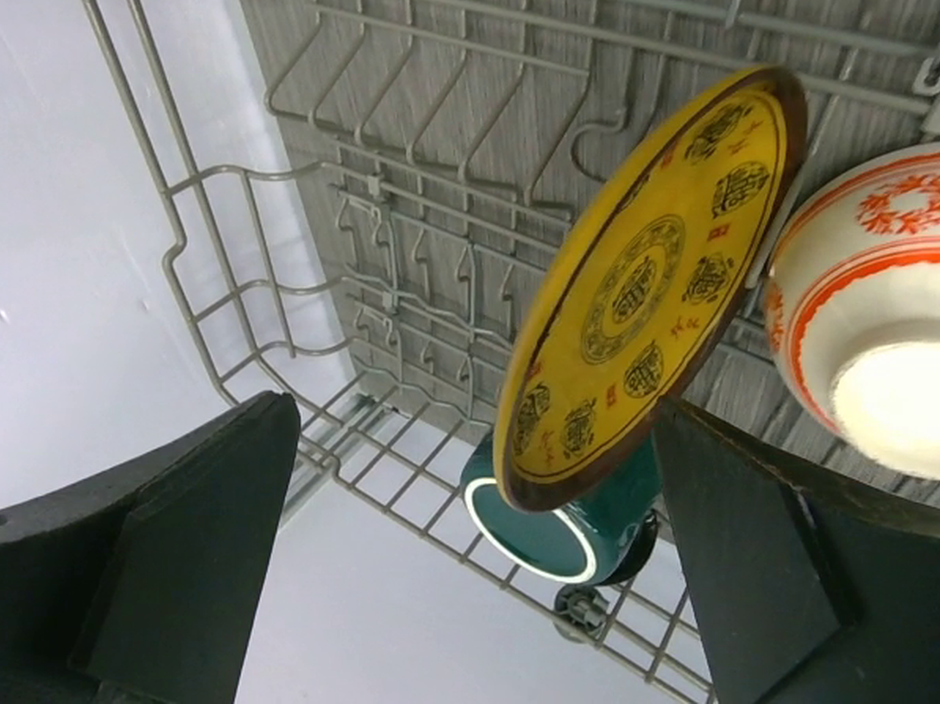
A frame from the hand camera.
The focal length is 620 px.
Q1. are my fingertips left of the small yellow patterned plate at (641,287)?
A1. Yes

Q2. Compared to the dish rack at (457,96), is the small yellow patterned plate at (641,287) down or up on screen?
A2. down

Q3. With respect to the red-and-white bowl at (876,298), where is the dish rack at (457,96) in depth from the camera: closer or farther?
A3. farther

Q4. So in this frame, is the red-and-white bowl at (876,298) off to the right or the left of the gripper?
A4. right

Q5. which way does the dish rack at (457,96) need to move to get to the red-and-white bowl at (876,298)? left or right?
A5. right

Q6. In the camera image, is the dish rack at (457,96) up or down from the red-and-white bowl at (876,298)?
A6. up

